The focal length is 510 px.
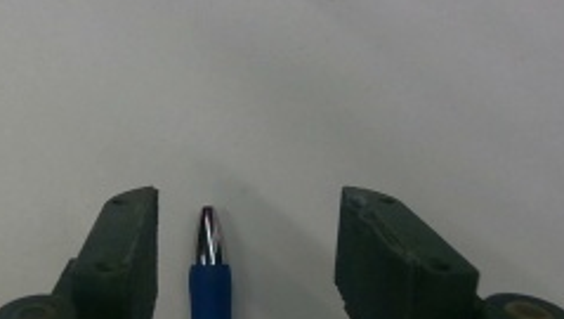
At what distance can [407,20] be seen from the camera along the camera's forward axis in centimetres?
16.0

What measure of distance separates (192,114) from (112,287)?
89 millimetres

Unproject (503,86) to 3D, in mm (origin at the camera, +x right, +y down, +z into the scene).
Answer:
(62, -20, 158)

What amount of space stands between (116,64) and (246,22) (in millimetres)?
41

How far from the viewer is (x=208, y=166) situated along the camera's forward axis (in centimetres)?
14.8

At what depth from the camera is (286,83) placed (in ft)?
0.507

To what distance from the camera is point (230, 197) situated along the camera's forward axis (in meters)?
0.147

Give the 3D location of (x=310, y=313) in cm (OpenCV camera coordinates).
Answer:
(0.8, 4.3, 14.2)

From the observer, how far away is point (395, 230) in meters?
0.086

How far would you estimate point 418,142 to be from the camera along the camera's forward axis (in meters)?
0.154

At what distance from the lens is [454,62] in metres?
0.159

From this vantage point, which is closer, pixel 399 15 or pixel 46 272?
pixel 46 272

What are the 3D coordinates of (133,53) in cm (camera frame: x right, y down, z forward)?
(-4.5, -3.2, 15.3)

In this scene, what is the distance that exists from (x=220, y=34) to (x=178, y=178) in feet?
0.149

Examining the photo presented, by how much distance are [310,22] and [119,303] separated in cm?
11.3

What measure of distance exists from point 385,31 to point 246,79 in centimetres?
4.3

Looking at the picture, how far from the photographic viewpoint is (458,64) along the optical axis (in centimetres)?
15.9

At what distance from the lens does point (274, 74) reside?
155 mm

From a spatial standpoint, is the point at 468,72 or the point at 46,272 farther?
the point at 468,72
